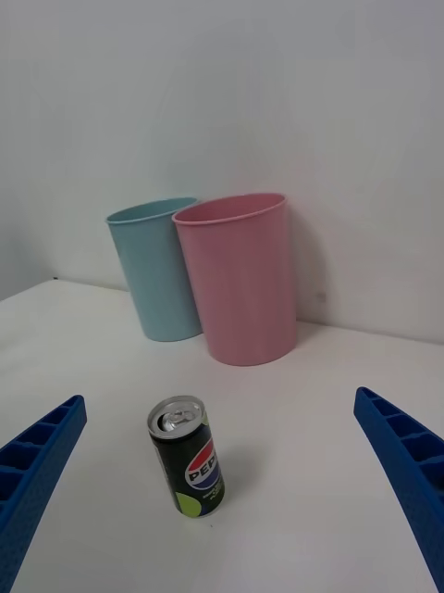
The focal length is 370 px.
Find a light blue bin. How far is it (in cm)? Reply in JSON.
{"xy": [158, 268], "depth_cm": 58.3}
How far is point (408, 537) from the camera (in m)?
0.288
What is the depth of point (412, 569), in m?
0.269
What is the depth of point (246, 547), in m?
0.305
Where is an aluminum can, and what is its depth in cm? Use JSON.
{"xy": [189, 454], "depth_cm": 30.6}
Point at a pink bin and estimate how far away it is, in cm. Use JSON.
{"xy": [242, 275], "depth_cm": 47.8}
